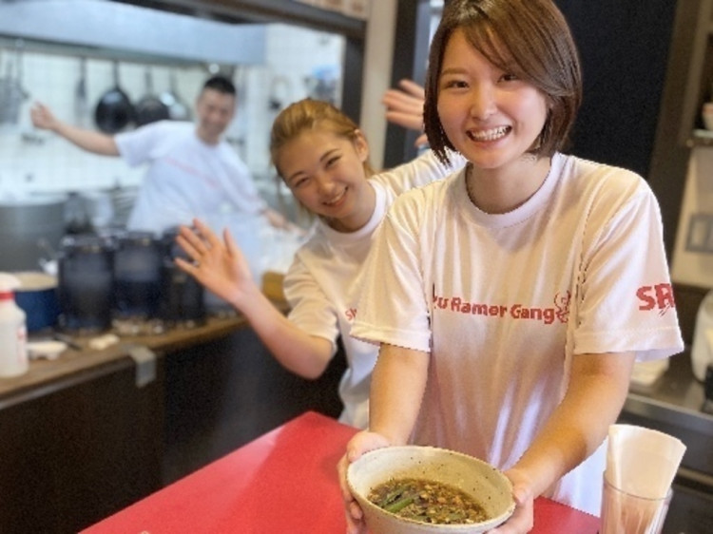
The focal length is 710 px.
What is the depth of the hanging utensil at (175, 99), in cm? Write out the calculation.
Edges: (170, 71), (189, 119)
Actual size ≈ 26.5 cm
Size in pixels = √((189 − 170)² + (119 − 71)²) = 52 px
Depth = focal length × actual size ÷ size in pixels = 710 × 26.5 ÷ 52 = 361.8 cm
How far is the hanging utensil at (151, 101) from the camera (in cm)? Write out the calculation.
Edges: (146, 68), (161, 120)
Actual size ≈ 26.4 cm
Size in pixels = √((161 − 146)² + (120 − 68)²) = 54 px
Depth = focal length × actual size ÷ size in pixels = 710 × 26.4 ÷ 54 = 347.1 cm
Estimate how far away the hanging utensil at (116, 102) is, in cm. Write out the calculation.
Edges: (118, 64), (95, 123)
Actual size ≈ 30.2 cm
Size in pixels = √((118 − 95)² + (123 − 64)²) = 63 px
Depth = focal length × actual size ÷ size in pixels = 710 × 30.2 ÷ 63 = 340.3 cm
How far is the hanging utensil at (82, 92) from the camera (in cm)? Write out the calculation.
Edges: (81, 57), (81, 126)
Actual size ≈ 32.8 cm
Size in pixels = 126 − 57 = 69 px
Depth = focal length × actual size ÷ size in pixels = 710 × 32.8 ÷ 69 = 337.5 cm
